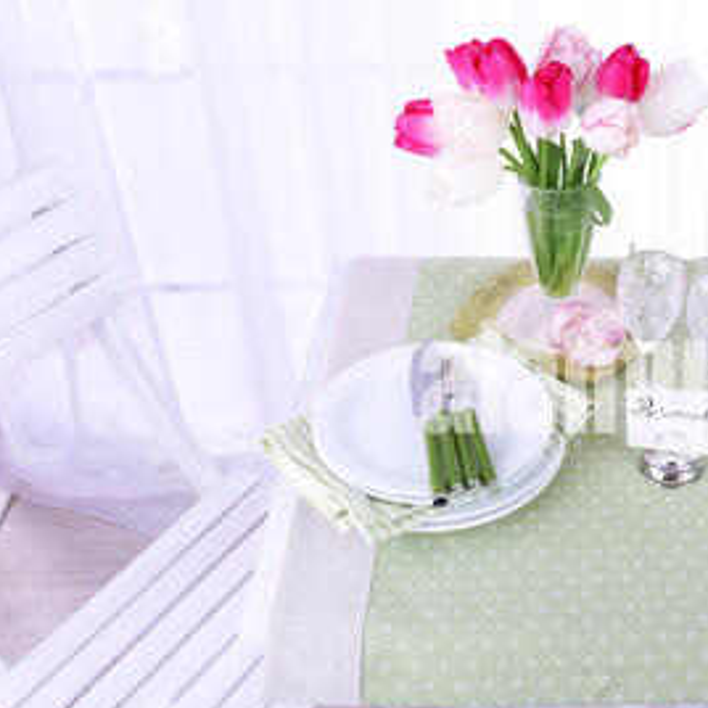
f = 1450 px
Estimate the camera's range to the white plate at (x=394, y=431). Tell me briefly.
=> Maybe 158 cm.
Depth of the surface at (x=587, y=524) from the viewer? Tell me briefly.
=> 153 cm, roughly.
Tell me how far it is between the bouquet of tulips at (x=542, y=128) and the green polka dot table runner at (x=624, y=571). Tell me briefly.
=> Just about 47 cm.
